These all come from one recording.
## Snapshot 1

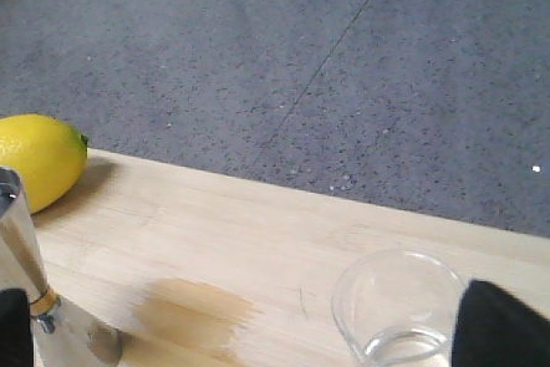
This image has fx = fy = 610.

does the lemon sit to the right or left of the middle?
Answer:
Left.
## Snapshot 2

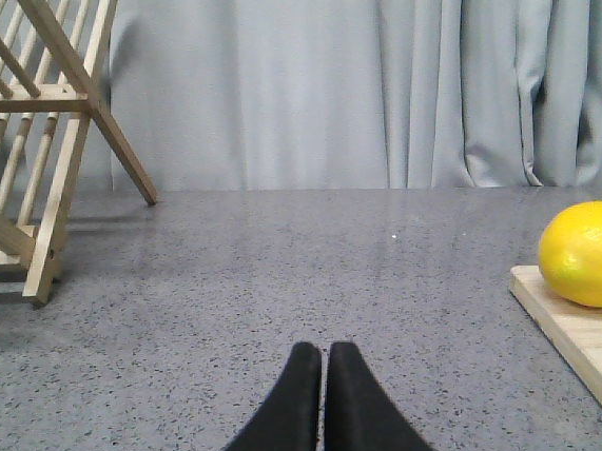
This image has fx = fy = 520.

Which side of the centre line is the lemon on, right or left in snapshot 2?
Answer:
Right.
